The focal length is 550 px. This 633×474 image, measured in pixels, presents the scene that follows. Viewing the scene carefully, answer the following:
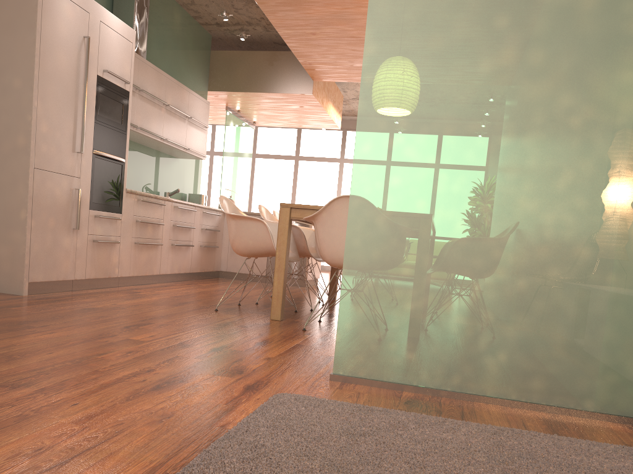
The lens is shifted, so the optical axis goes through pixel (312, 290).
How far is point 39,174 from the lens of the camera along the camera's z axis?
12.7ft

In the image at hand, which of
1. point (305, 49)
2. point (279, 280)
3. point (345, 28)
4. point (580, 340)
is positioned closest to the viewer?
point (580, 340)

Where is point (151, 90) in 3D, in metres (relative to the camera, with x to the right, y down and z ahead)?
(-1.70, -2.10, 5.74)

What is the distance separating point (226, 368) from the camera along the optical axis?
2273mm

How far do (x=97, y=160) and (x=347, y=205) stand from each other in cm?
240

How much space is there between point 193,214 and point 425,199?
4589mm

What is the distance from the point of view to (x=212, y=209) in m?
6.76

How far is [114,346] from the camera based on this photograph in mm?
2486

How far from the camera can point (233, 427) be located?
1.53 m

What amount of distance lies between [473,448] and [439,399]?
58cm

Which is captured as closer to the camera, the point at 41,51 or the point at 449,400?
the point at 449,400

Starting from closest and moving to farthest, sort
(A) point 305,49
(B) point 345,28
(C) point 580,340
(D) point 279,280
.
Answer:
(C) point 580,340 < (D) point 279,280 < (B) point 345,28 < (A) point 305,49

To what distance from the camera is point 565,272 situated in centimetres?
200

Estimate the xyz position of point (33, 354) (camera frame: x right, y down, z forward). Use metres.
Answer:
(-1.12, 0.26, 2.20)

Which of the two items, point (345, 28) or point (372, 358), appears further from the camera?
point (345, 28)

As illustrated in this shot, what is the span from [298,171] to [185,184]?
498 cm

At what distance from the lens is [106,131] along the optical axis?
14.9ft

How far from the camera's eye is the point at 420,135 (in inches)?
82.5

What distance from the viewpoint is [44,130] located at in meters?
3.87

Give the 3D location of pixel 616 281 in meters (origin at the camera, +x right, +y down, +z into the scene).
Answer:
(1.10, -0.03, 1.97)

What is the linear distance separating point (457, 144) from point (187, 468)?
4.99ft

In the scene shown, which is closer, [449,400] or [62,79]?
[449,400]

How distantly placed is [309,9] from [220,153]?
299 inches
